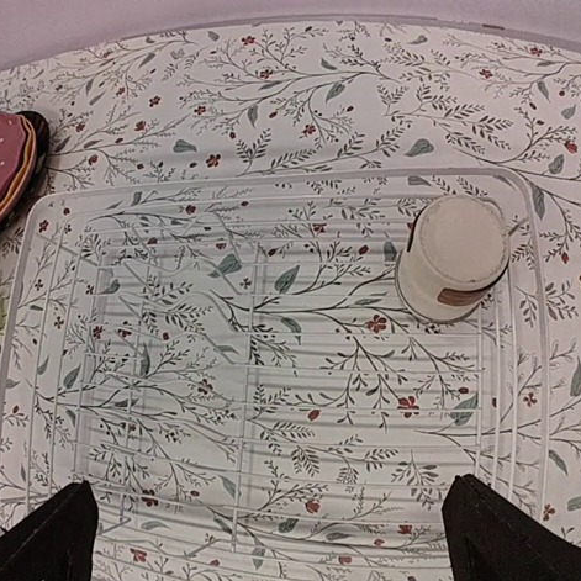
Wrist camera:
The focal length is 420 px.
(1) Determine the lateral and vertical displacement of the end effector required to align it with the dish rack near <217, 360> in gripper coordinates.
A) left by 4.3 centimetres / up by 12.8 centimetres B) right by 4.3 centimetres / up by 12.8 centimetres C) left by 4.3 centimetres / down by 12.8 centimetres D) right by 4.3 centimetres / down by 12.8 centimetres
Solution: C
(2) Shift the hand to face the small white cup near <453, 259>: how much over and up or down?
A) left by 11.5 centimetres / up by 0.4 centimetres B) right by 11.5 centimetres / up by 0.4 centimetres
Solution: B
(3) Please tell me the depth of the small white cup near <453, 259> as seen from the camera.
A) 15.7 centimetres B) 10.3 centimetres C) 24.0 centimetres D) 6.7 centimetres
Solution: C
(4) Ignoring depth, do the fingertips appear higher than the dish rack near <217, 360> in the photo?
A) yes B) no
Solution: B
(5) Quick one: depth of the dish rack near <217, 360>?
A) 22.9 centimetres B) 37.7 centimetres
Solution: B
